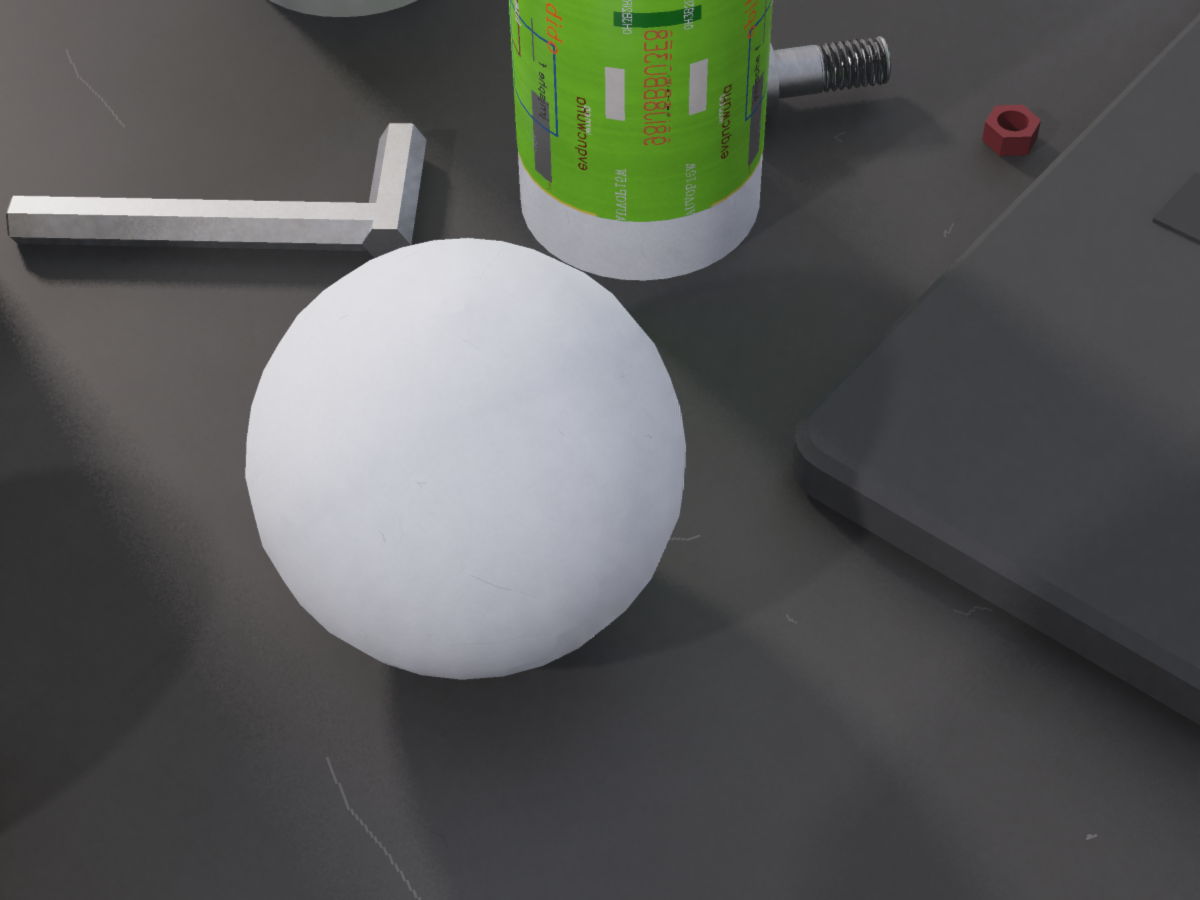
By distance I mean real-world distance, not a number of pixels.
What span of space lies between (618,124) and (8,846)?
156mm

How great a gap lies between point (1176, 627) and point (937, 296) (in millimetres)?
78

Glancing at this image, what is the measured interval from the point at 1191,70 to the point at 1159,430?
9.7cm

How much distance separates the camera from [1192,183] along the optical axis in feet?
1.246

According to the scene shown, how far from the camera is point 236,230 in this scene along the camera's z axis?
0.385 m

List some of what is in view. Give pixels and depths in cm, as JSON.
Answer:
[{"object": "hex key", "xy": [240, 217], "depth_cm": 38.4}]

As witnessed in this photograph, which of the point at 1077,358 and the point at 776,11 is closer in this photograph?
the point at 1077,358

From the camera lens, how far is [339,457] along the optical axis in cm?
28.2

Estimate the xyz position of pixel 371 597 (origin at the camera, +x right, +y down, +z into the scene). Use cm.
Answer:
(-3.2, 2.1, 28.7)

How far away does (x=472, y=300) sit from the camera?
0.287m

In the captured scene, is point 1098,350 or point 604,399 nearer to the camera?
point 604,399

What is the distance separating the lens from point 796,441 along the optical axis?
34.4 centimetres

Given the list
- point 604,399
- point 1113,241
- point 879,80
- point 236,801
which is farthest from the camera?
point 879,80

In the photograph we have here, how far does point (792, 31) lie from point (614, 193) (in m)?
0.085

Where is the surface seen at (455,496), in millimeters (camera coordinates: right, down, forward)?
(-20, 6, 279)

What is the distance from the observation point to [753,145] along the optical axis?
0.374m

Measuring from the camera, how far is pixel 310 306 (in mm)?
303

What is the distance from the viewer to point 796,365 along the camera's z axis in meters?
0.369
